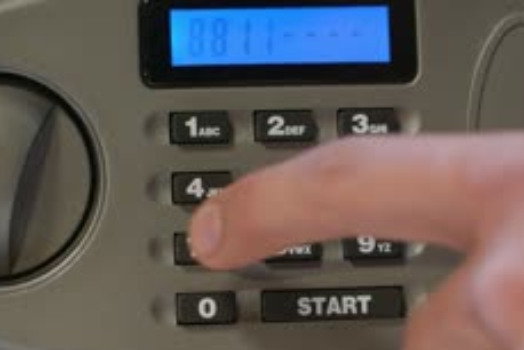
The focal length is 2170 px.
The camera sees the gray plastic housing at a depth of 51 centimeters.
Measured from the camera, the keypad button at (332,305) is 51 centimeters away.
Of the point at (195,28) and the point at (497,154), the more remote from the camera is the point at (195,28).
